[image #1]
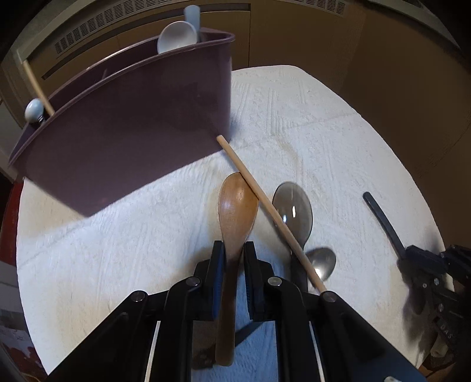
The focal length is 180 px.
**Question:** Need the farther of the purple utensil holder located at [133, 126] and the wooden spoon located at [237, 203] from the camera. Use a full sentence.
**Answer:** Seen from the camera, of the purple utensil holder located at [133, 126] and the wooden spoon located at [237, 203] the further one is the wooden spoon.

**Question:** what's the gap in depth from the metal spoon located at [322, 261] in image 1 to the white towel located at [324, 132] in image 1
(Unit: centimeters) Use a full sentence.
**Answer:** Along the depth axis, the white towel located at [324, 132] in image 1 lies beyond the metal spoon located at [322, 261] in image 1 by 6.7 cm.

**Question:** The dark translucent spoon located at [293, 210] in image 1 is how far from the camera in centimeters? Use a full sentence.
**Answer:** The dark translucent spoon located at [293, 210] in image 1 is at a depth of 13.2 cm.

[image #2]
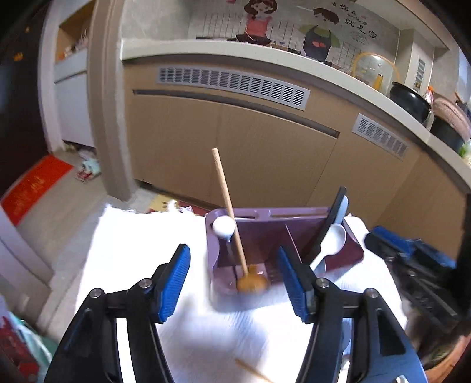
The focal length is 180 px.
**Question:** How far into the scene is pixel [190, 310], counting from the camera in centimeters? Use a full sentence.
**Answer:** Relative to the camera, pixel [190, 310] sits at a depth of 19.8 cm.

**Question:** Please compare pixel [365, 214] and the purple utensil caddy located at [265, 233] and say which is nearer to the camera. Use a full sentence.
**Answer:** In the comparison between pixel [365, 214] and the purple utensil caddy located at [265, 233], the closer to the camera is the purple utensil caddy located at [265, 233].

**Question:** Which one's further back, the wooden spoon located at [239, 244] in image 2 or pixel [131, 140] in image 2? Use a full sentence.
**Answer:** Given the wooden spoon located at [239, 244] in image 2 and pixel [131, 140] in image 2, the farther one from the lens is pixel [131, 140] in image 2.

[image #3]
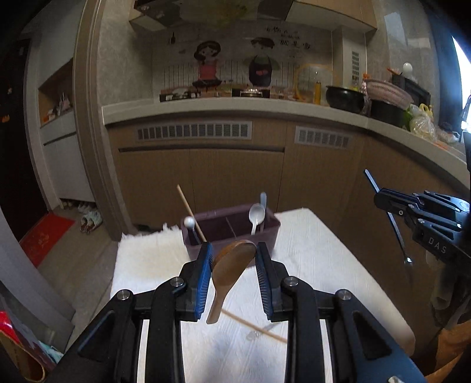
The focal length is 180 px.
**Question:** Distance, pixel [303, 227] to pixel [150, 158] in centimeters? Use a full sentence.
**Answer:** The vector from pixel [303, 227] to pixel [150, 158] has a length of 79.8 cm.

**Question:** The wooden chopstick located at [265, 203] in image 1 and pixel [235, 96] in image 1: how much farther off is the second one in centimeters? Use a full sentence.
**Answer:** Depth-wise, pixel [235, 96] in image 1 exceeds the wooden chopstick located at [265, 203] in image 1 by 7.5 cm.

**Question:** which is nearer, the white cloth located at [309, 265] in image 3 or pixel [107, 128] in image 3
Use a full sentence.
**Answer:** Of the white cloth located at [309, 265] in image 3 and pixel [107, 128] in image 3, the camera is closer to the white cloth located at [309, 265] in image 3.

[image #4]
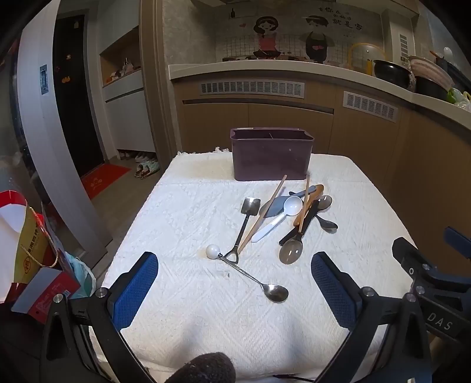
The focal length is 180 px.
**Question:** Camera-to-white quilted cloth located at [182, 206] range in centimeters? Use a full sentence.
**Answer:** The estimated depth of the white quilted cloth located at [182, 206] from the camera is 36.4 cm.

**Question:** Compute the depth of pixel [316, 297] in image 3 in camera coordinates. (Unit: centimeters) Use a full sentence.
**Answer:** Seen from the camera, pixel [316, 297] in image 3 lies at a depth of 6.8 cm.

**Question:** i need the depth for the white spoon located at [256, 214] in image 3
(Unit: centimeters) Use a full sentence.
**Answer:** In camera coordinates, the white spoon located at [256, 214] in image 3 has a depth of 39.6 cm.

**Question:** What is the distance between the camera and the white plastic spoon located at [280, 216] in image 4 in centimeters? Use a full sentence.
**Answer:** The white plastic spoon located at [280, 216] in image 4 lies at roughly 31.2 cm from the camera.

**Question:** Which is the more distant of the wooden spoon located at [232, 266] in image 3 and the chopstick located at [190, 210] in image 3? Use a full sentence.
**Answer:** Of the wooden spoon located at [232, 266] in image 3 and the chopstick located at [190, 210] in image 3, the more distant from the viewpoint is the chopstick.

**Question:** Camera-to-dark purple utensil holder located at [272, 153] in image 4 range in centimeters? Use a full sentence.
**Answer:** Along the camera's viewing axis, the dark purple utensil holder located at [272, 153] in image 4 is 38.1 cm out.

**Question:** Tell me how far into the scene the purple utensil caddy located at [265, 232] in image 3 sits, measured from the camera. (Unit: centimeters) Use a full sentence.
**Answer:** From where the picture was taken, the purple utensil caddy located at [265, 232] in image 3 is about 33.7 cm away.

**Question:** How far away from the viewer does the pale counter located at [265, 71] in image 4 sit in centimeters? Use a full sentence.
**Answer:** The depth of the pale counter located at [265, 71] in image 4 is 71.4 cm.

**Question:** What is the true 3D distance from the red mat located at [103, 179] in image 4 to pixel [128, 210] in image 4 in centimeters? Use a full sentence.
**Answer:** The estimated distance from pixel [128, 210] in image 4 to the red mat located at [103, 179] in image 4 is 79.4 cm.

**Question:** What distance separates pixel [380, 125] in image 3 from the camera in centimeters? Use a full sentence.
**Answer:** The z-distance from the camera to pixel [380, 125] in image 3 is 52.7 cm.

